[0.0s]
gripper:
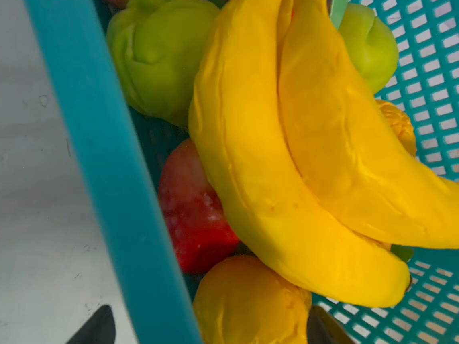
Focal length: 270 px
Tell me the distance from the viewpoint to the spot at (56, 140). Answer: Approx. 14.1 centimeters
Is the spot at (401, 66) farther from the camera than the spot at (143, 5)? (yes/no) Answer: Yes
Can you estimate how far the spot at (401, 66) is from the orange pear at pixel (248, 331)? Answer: Approx. 20.8 centimeters
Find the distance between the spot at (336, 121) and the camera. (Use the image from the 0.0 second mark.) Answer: Approx. 9.3 centimeters
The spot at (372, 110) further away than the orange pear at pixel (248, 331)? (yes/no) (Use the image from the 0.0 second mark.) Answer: No
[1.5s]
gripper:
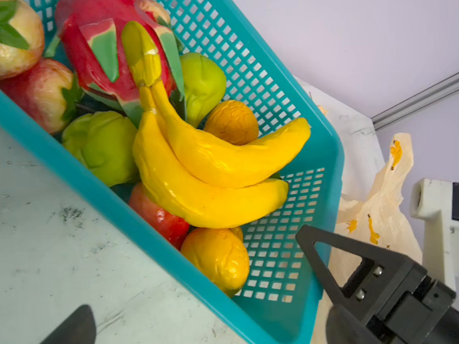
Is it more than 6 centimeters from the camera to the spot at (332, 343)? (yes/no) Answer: Yes
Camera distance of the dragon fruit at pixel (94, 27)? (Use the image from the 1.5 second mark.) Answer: Approx. 20.6 centimeters
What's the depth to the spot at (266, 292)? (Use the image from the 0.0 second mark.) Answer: Approx. 12.3 centimeters
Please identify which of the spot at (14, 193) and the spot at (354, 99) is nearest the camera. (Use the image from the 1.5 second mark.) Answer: The spot at (14, 193)
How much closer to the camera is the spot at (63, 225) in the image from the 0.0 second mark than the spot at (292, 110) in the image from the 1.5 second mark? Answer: 19.9 centimeters
